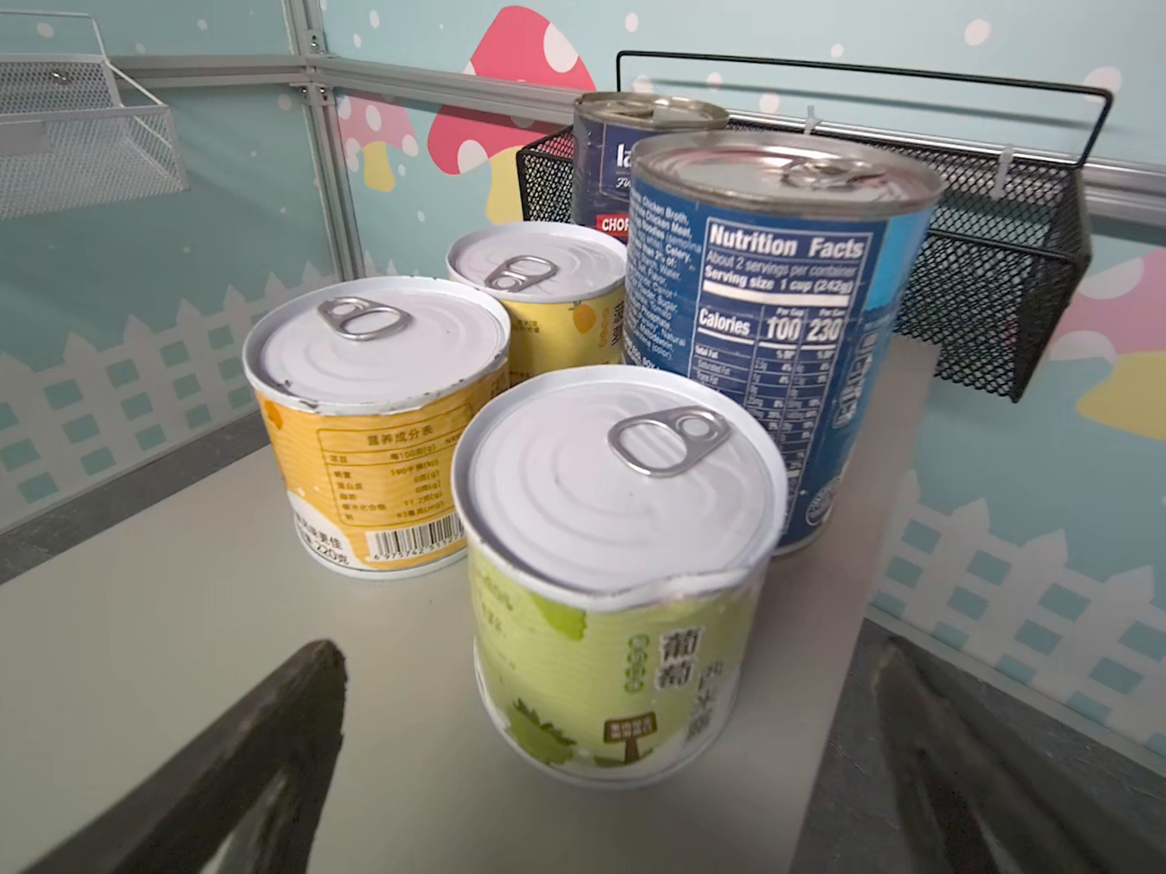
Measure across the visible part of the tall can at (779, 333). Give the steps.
Physical size: about 7.3 cm
Edges: (627, 280), (876, 367)
Size in the image = sqrt((876 - 627)^2 + (367 - 280)^2) = 264 px
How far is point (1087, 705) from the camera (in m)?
0.516
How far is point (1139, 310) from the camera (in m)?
0.390
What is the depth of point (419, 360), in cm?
15.6
